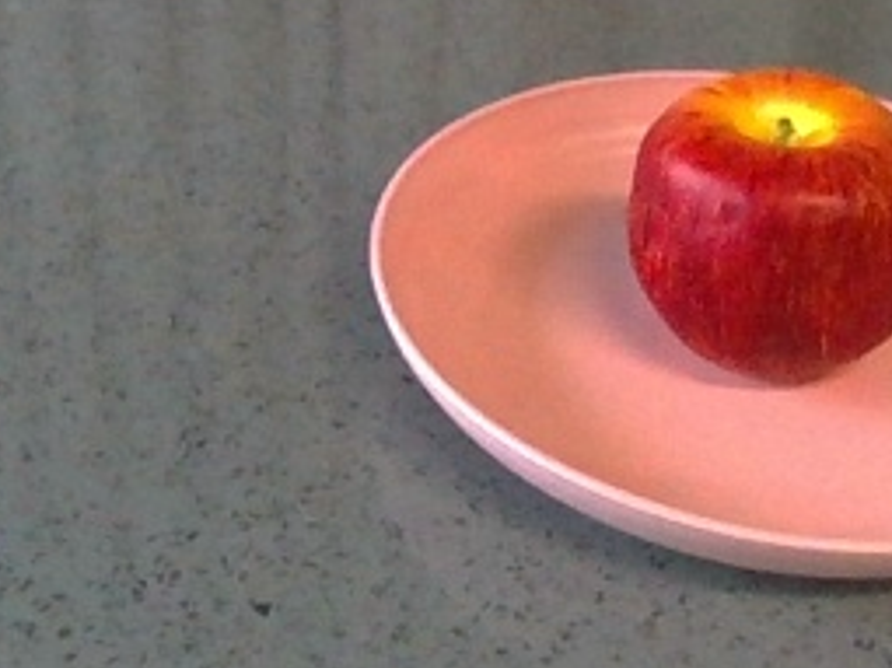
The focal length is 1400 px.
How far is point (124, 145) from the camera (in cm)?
44.1
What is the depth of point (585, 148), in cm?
41.6
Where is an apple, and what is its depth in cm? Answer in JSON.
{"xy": [785, 190], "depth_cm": 30.2}
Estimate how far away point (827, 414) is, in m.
0.326
